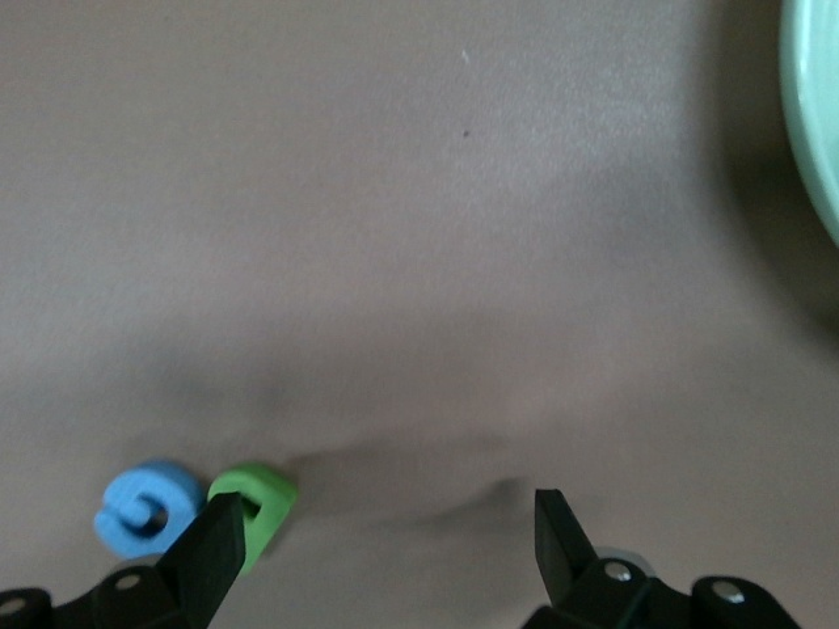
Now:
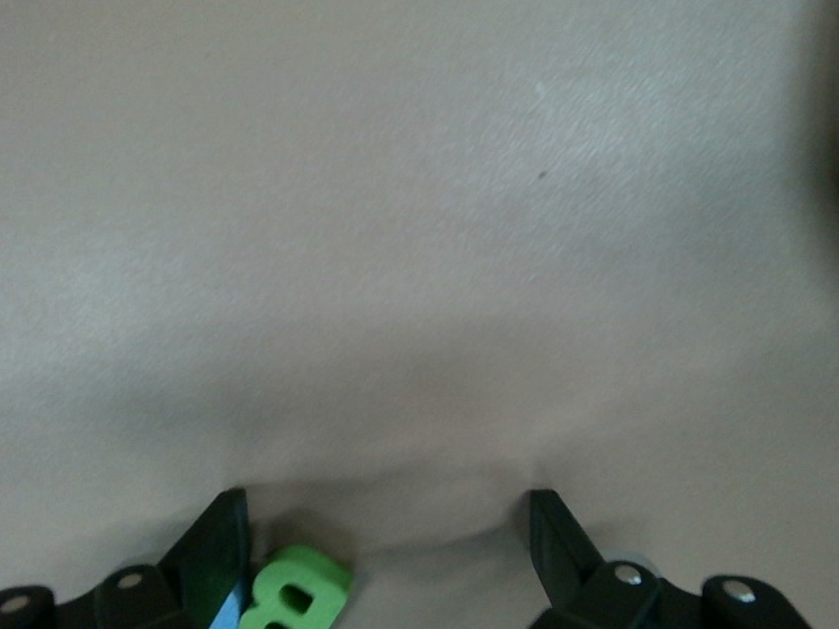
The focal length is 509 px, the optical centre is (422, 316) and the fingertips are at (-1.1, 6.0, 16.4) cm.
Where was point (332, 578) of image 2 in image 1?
[277, 489]
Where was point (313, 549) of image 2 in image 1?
[265, 466]
